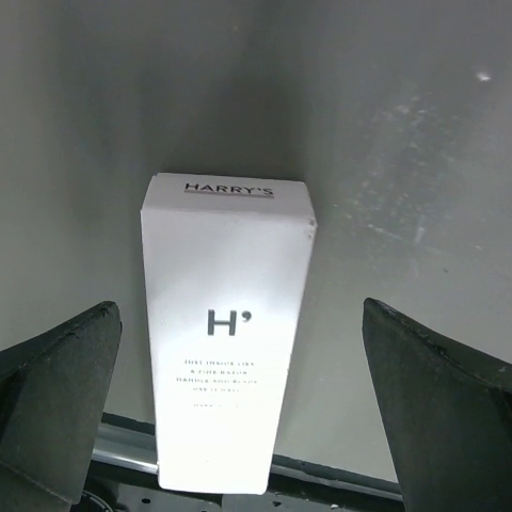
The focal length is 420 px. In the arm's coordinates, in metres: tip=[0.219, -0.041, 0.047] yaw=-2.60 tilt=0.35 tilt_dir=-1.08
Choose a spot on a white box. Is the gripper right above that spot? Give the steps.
White box: pixel (227, 240)
Going straight down, the gripper lands at: (239, 307)
Error right in the picture ≈ -0.003 m
Error up in the picture ≈ 0.028 m
Picture right, in the arm's axes = (cos(yaw), sin(yaw)) = (cos(-2.60), sin(-2.60)) = (-0.857, -0.516)
Picture up, in the arm's axes = (-sin(yaw), cos(yaw)) = (0.516, -0.857)
Move = error right × picture right + error up × picture up = -0.003 × (-0.857, -0.516) + 0.028 × (0.516, -0.857) = (0.017, -0.022) m
Goal = tip + move = (0.219, -0.041) + (0.017, -0.022) = (0.236, -0.063) m
Length of the move = √(0.017² + (-0.022)²) = 0.028 m
Lined up (within 0.02 m)? 0.028 ≥ 0.02, so no
